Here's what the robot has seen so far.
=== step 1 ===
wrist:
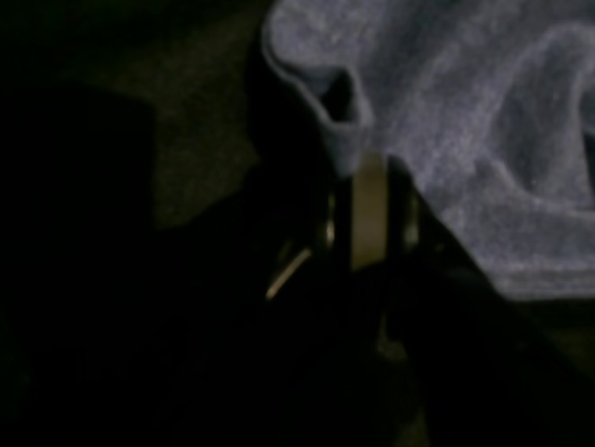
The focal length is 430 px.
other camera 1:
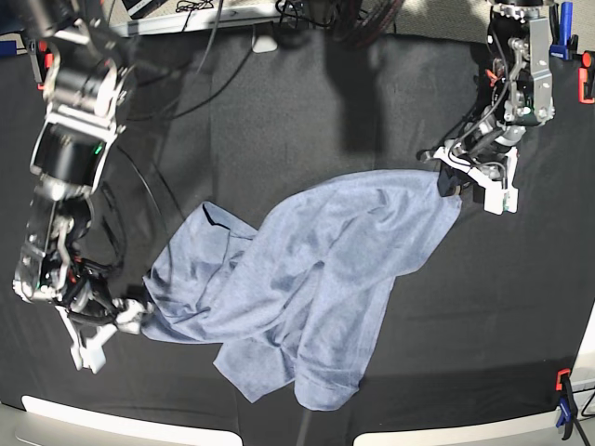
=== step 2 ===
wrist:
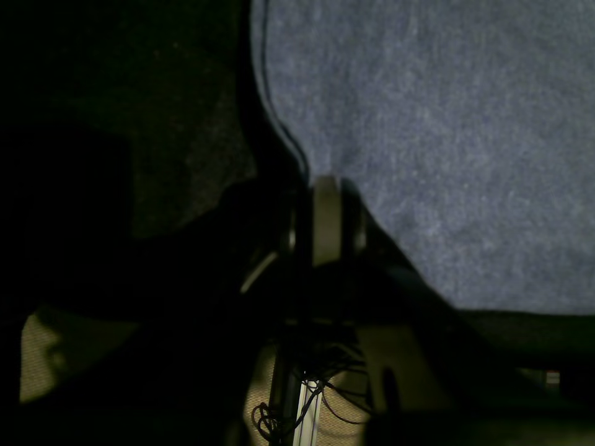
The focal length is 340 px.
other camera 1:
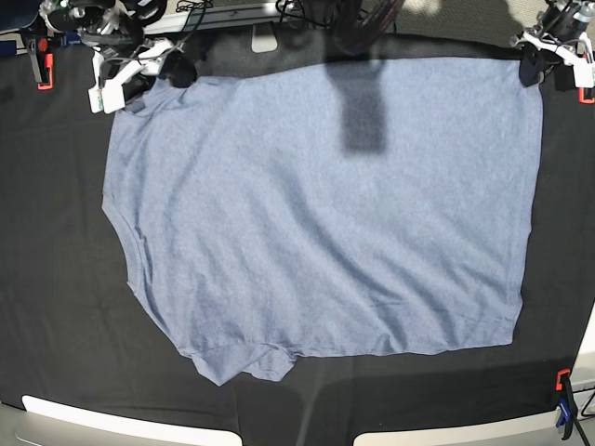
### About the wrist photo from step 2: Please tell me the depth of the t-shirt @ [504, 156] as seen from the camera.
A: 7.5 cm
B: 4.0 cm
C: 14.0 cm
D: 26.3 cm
C: 14.0 cm

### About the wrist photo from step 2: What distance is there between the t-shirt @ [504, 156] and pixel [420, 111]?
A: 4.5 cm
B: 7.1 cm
A: 4.5 cm

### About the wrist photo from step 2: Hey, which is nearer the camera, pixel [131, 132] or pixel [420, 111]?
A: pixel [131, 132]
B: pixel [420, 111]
A: pixel [131, 132]

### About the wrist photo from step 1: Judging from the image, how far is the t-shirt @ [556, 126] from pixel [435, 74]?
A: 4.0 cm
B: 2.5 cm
A: 4.0 cm

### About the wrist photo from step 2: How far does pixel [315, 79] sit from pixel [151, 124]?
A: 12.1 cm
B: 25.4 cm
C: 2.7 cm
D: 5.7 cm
D: 5.7 cm

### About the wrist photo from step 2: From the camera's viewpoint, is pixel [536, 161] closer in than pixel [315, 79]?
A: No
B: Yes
A: No

